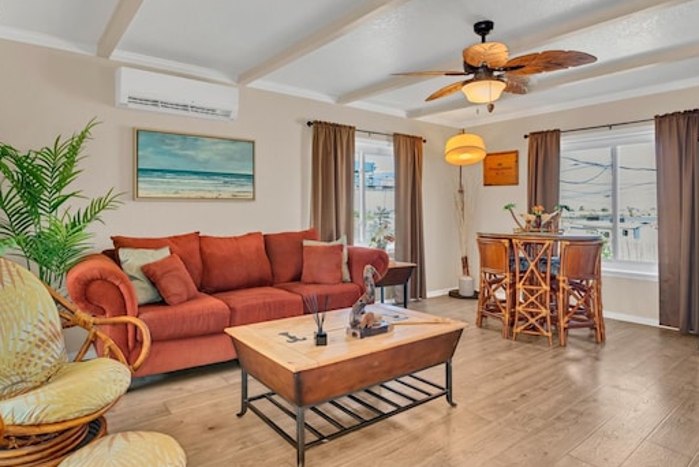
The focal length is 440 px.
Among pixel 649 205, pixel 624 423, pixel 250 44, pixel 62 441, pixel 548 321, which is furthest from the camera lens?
pixel 649 205

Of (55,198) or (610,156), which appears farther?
(610,156)

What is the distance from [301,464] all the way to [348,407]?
64 centimetres

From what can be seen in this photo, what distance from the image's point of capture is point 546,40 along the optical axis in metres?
3.13

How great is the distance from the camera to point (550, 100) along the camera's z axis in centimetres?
511

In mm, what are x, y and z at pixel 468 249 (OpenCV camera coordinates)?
(1663, 213, 6308)

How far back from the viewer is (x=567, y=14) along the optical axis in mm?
2907

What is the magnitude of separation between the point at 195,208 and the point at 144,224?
0.48 metres

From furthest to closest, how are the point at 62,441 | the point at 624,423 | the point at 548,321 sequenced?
the point at 548,321 → the point at 624,423 → the point at 62,441

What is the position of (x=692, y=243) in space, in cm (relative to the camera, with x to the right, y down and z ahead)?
(320, 9, 434)

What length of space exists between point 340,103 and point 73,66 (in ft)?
8.68

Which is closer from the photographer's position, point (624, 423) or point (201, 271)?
point (624, 423)

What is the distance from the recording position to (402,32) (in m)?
3.13

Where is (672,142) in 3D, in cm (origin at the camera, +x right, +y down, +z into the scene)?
(310, -88, 441)

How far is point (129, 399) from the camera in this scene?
265cm

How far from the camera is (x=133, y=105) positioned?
342 centimetres

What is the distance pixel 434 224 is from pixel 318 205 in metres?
2.00

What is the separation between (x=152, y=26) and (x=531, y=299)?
3808 millimetres

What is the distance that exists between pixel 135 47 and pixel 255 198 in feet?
5.55

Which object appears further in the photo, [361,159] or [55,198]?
[361,159]

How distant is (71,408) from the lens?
4.81ft

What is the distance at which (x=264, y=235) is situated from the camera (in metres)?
4.18

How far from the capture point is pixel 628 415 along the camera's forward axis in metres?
2.60
